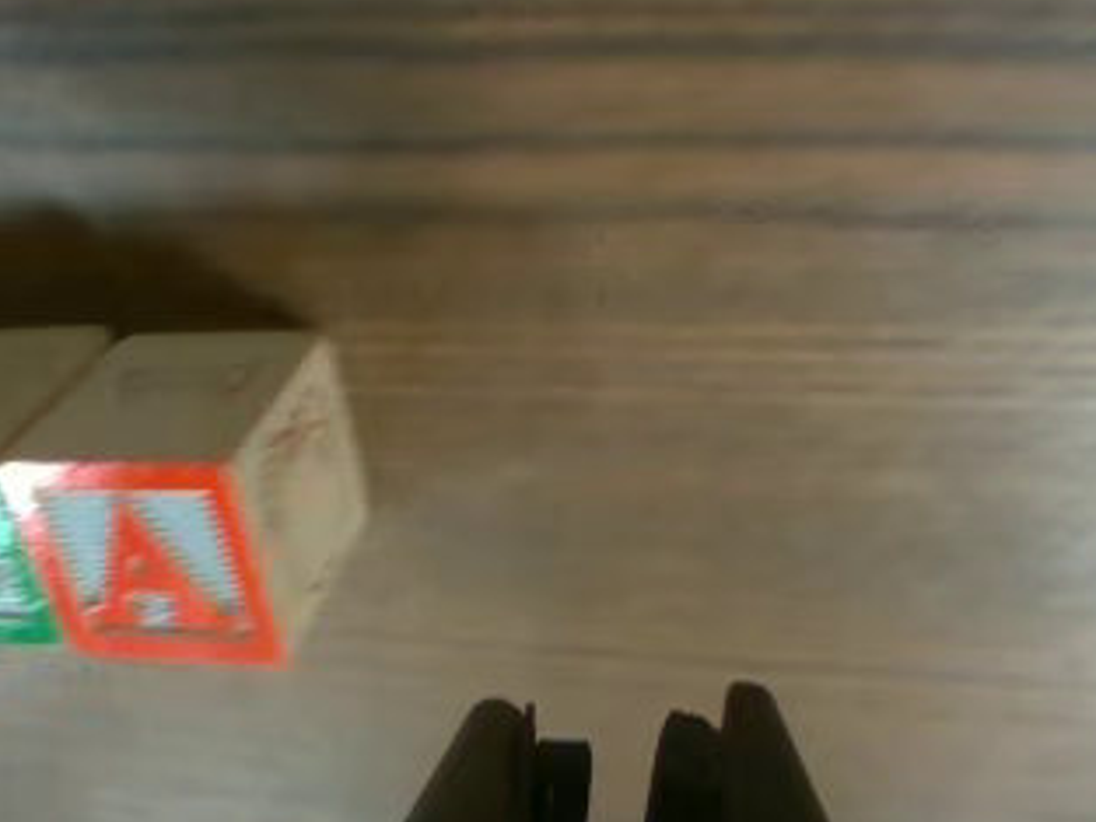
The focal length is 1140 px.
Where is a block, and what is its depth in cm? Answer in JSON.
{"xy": [183, 487], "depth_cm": 12.7}
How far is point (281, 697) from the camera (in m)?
0.186
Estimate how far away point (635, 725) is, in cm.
17.3
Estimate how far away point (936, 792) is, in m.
0.167
